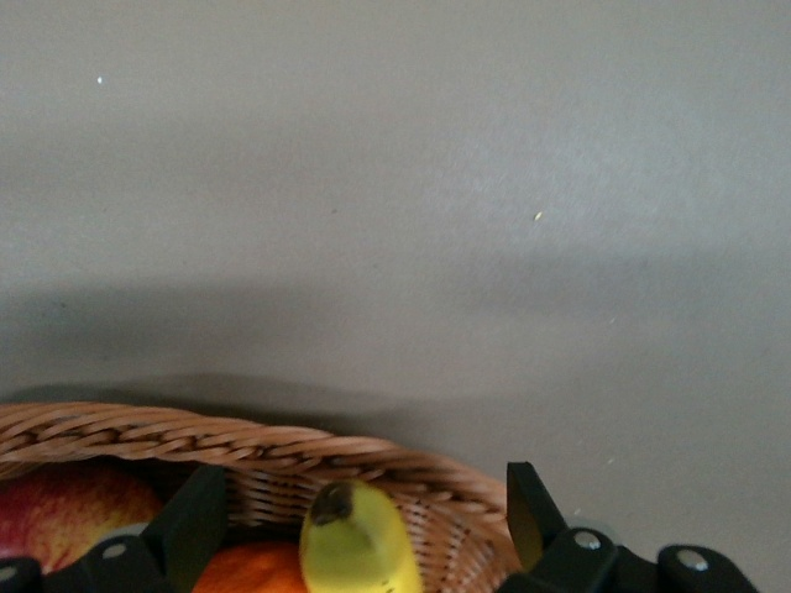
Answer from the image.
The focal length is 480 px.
- How far from the tips of my gripper is the banana at x=360, y=544?
(a) 4.8 cm
(b) 2.6 cm
(c) 1.4 cm
(d) 8.9 cm
- b
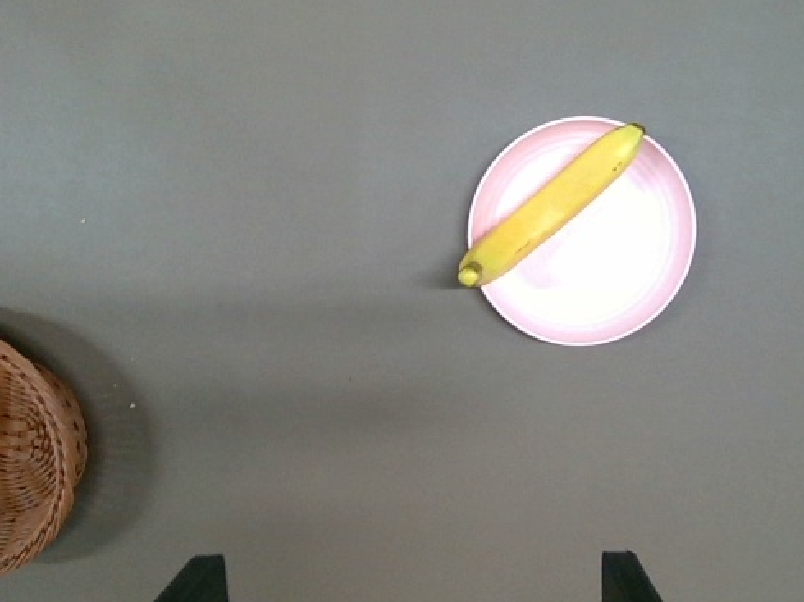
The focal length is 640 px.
- How far from the tips of my gripper is the banana at x=550, y=207?
(a) 40.6 cm
(b) 20.9 cm
- a
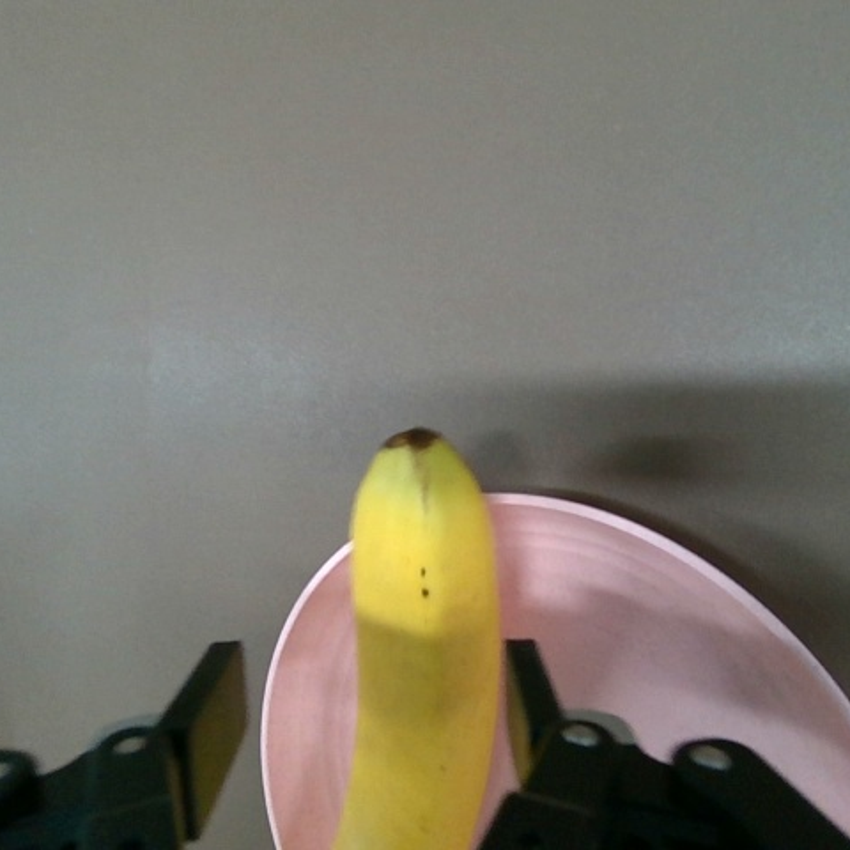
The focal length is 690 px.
- How far from the tips of my gripper is the pink plate at x=645, y=657?
(a) 16.4 cm
(b) 8.2 cm
(c) 32.9 cm
- b
